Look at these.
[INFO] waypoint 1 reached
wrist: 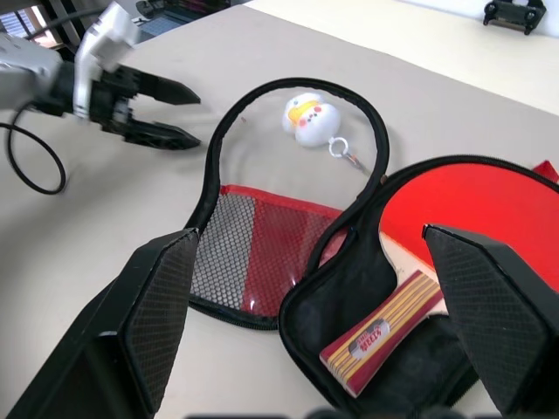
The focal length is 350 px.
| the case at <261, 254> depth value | 28.3 cm |
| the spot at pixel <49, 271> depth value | 32.1 cm |
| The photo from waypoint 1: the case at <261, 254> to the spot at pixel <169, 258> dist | 20.4 cm |
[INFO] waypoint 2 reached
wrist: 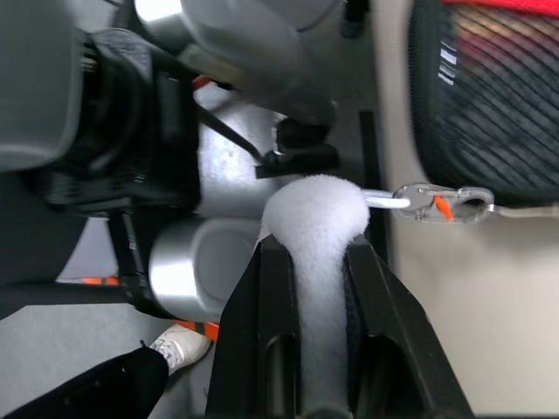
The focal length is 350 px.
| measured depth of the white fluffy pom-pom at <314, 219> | 8.0 cm |
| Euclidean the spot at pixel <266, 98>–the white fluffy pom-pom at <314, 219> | 39.4 cm |
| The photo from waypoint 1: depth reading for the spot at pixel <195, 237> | 10.6 cm |
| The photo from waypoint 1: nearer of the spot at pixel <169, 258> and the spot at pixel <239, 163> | the spot at pixel <169, 258> |
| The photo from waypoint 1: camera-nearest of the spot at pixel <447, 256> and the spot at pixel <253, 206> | the spot at pixel <447, 256> |
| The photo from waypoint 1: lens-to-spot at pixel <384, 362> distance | 20.8 cm |
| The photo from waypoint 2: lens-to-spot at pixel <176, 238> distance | 25.9 cm |
